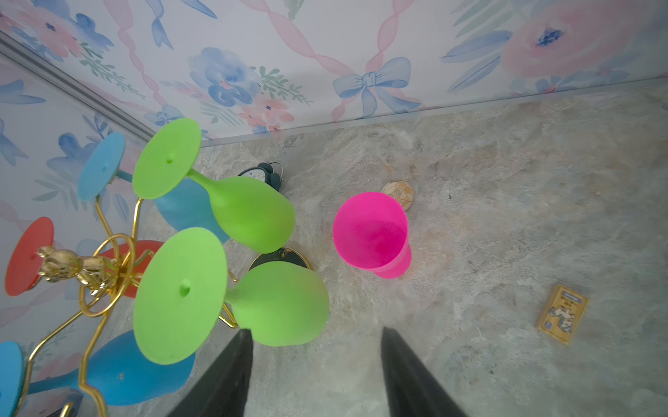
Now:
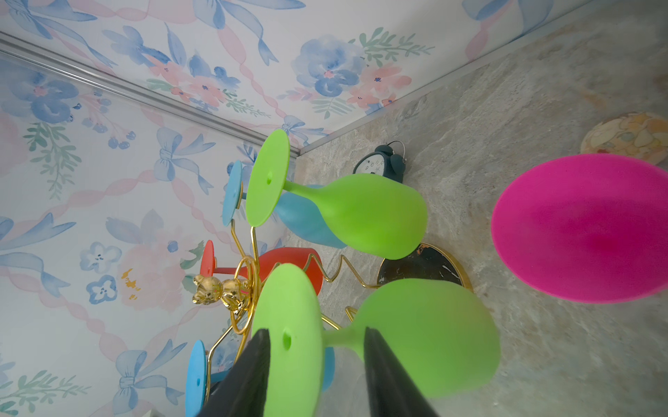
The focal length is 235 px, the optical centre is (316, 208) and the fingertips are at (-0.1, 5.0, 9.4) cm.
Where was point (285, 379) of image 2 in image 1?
[181, 316]
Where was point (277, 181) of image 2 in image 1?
[182, 163]
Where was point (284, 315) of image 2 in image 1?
[183, 270]
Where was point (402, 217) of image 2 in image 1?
[277, 217]
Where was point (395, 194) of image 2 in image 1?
[277, 200]
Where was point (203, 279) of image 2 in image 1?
[54, 252]
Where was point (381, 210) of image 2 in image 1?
[263, 209]
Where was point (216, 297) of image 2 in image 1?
[72, 273]
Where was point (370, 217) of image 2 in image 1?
[254, 213]
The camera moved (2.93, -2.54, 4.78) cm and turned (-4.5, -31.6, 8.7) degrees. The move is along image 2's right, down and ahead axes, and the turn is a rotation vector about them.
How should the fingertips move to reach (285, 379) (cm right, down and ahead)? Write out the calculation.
In image 1: (181, 316)
Lens distortion: small
With the camera's turn undone = (181, 316) rotated by (4.5, 31.6, -8.7) degrees = (338, 290)
Shift in y = 290 - 379 = -89 px
Pixels from centre = 290 - 208 = 82 px
Depth = (focal length × move down - pixels from centre × move ahead) / shift = (235 × (-2.54) - 82 × 4.78) / (-89) = (-596.9 - 391.96) / (-89) = -988.86 / (-89) = 11.1 cm
Right of the camera ≈ -1.4 cm
Down from the camera ≈ 7.6 cm
From the fingertips = (right, down, depth) - fingertips = (-1.4, 7.6, 11.1) - (-0.1, 5.0, 9.4) = (-1.3, 2.6, 1.7) cm
Would closing now pinch that exact spot? no
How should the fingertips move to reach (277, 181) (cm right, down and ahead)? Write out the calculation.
In image 1: (182, 163)
Lens distortion: small
With the camera's turn undone = (182, 163) rotated by (4.5, 31.6, -8.7) degrees = (317, 160)
Shift in x = 317 - 277 = 40 px
Pixels from centre = 317 - 316 = 1 px
Depth = (focal length × move right - pixels from centre × move ahead) / shift = (235 × 2.93 - 1 × 4.78) / 40 = (688.55 - 4.78) / 40 = 683.77 / 40 = 17.1 cm
Right of the camera ≈ -2.8 cm
Down from the camera ≈ -1.8 cm
From the fingertips = (right, down, depth) - fingertips = (-2.8, -1.8, 17.1) - (-0.1, 5.0, 9.4) = (-2.7, -6.8, 7.7) cm
Would closing now pinch that exact spot? no
